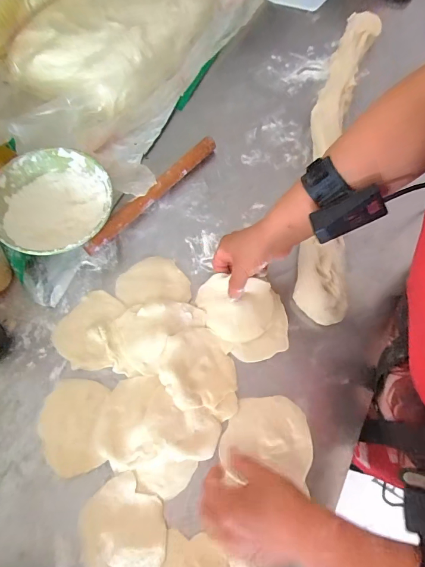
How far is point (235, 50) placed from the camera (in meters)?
0.71

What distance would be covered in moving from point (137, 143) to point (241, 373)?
434mm

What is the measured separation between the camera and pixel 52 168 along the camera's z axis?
544 millimetres

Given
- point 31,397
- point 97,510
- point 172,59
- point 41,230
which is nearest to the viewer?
point 97,510

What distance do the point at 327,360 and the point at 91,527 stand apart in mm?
352

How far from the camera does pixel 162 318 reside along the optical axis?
1.600 feet

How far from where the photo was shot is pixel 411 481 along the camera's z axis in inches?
19.16

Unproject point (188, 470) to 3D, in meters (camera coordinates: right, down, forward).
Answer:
(-0.029, 0.228, 0.427)

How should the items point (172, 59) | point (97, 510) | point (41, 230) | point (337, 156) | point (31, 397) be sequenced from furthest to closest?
point (172, 59), point (41, 230), point (31, 397), point (97, 510), point (337, 156)

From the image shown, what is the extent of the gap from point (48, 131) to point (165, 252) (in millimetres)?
270

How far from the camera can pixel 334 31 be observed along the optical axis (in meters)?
0.75

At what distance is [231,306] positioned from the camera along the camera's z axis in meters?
0.48

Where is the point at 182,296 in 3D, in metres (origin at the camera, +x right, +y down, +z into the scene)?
(-0.044, 0.019, 0.512)

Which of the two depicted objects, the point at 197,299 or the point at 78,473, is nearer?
the point at 78,473

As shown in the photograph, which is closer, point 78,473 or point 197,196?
point 78,473

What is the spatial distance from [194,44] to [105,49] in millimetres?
198

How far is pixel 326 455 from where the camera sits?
0.44 metres

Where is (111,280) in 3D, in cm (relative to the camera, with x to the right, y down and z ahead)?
(-15.1, -0.4, 52.2)

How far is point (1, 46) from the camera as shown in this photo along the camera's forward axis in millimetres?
601

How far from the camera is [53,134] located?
0.56 meters

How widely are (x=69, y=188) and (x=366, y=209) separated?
42.8cm

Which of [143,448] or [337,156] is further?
[143,448]

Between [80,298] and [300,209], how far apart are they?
1.095ft
